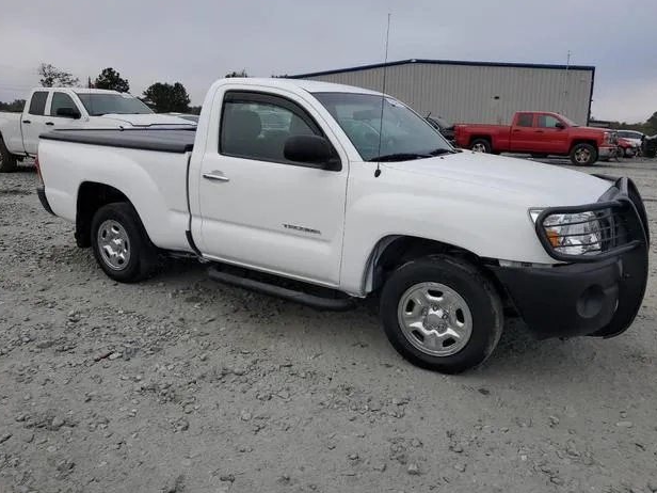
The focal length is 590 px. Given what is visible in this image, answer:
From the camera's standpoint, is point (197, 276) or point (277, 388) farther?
point (197, 276)

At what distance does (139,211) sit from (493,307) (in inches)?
121

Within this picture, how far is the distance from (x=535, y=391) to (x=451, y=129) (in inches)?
726

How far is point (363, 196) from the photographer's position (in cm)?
373

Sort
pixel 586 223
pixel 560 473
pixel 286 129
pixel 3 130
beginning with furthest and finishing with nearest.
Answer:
pixel 3 130
pixel 286 129
pixel 586 223
pixel 560 473

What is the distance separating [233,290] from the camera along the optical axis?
17.2 ft

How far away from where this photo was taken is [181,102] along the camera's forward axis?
158 ft

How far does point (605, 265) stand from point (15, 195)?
10.2 meters

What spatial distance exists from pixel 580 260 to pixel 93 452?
2752 mm

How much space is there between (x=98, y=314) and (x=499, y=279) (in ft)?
10.2

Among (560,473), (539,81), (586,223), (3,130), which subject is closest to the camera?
(560,473)

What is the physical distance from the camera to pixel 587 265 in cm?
332

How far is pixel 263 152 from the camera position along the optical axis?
4.24 metres

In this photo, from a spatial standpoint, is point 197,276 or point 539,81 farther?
point 539,81

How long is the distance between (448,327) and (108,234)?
10.8 feet

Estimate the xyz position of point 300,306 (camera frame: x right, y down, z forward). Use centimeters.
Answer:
(-23, 50, 489)

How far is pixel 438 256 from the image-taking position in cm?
366

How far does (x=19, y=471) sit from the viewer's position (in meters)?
2.78

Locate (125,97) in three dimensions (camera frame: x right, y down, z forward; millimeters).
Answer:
(-4323, -3165, 12547)

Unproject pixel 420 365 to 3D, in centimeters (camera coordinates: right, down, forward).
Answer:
(59, 76, 377)

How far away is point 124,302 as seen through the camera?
4961mm

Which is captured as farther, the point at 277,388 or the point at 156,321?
the point at 156,321

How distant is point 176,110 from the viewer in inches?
1752
